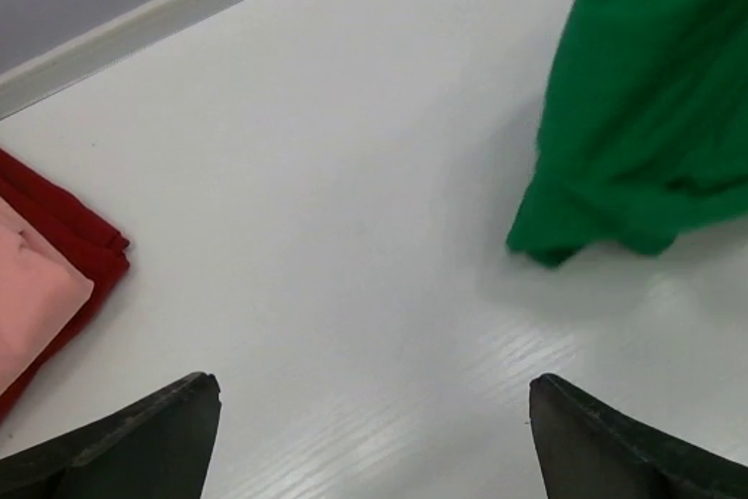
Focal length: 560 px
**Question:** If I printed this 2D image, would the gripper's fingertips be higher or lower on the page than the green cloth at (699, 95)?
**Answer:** lower

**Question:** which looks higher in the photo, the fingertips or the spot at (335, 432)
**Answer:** the fingertips

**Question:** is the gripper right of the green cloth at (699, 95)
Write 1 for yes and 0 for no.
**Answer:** 0

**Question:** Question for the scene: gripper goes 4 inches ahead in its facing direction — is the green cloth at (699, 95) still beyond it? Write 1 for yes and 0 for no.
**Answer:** 1

